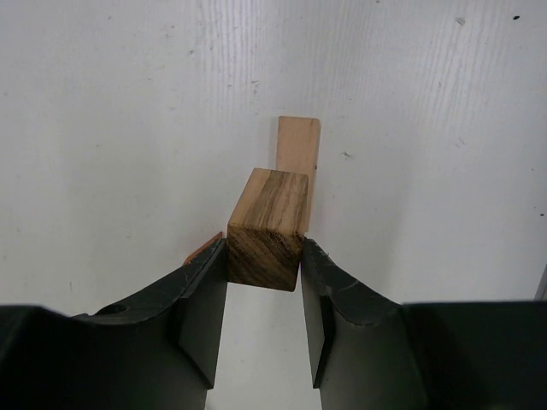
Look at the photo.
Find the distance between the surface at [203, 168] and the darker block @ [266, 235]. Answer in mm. 157
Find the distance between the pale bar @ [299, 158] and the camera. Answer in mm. 253
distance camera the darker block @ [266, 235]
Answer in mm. 132
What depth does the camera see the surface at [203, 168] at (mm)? 272
